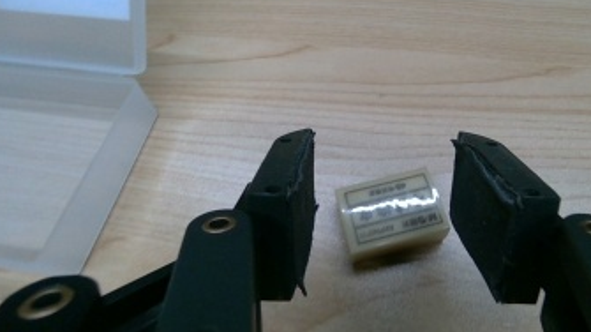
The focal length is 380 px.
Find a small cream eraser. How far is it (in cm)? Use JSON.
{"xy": [392, 214], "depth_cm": 12.2}
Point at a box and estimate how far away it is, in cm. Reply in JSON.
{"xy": [66, 108], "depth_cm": 16.2}
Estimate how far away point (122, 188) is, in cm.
14.2
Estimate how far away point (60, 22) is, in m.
0.15
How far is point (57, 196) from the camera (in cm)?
14.2
